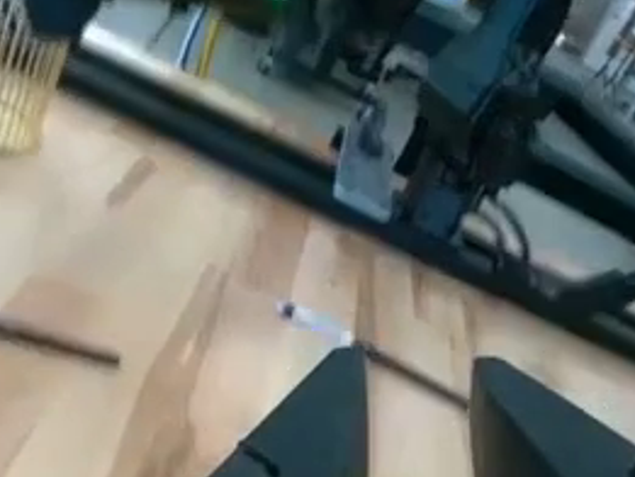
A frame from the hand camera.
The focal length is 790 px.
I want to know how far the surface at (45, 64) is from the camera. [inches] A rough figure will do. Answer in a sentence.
The distance from the camera to the surface at (45, 64) is 19 inches.
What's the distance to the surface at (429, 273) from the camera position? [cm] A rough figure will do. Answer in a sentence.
From where the picture was taken, the surface at (429, 273) is about 63 centimetres away.
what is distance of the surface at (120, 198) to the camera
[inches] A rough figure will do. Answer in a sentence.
The camera sees the surface at (120, 198) at a depth of 20 inches.
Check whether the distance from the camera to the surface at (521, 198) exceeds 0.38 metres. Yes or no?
Yes.
